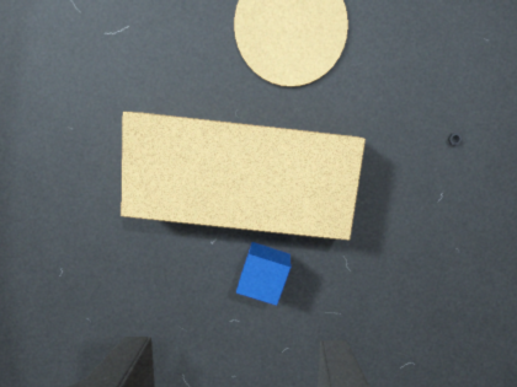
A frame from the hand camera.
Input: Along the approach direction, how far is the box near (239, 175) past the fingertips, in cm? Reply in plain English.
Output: The forward offset of the box near (239, 175) from the gripper's fingertips along the gripper's axis is 24.6 cm.
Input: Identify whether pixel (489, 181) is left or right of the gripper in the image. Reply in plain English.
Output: Aligning the TCP with pixel (489, 181) requires a shift to the right.
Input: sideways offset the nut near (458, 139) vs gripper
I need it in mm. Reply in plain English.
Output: The lateral offset of the nut near (458, 139) from the gripper fingertips is 167 mm right.
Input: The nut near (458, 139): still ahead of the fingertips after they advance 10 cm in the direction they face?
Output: yes
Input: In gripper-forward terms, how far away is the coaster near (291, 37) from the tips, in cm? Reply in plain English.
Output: The forward offset of the coaster near (291, 37) from the gripper's fingertips along the gripper's axis is 28.7 cm.
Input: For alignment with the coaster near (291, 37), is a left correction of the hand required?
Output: no
